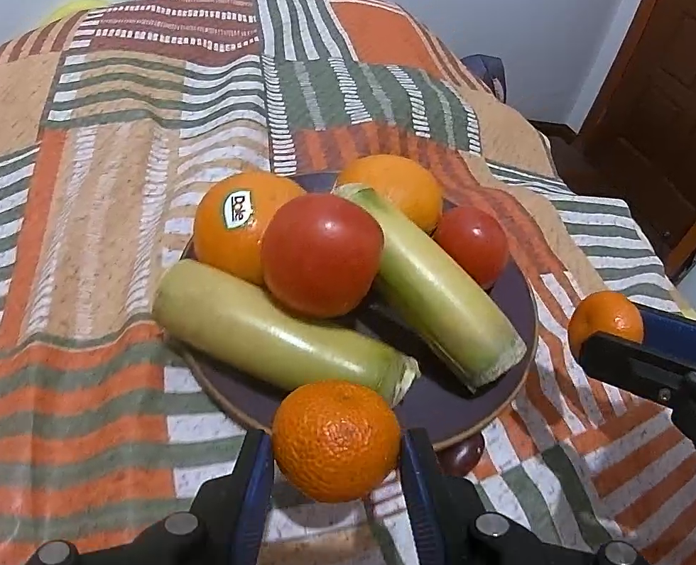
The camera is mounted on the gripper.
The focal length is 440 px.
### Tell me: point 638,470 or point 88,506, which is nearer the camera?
Point 88,506

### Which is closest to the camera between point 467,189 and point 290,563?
Point 290,563

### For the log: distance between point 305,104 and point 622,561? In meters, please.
About 0.378 m

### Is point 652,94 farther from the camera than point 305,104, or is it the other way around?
Point 652,94

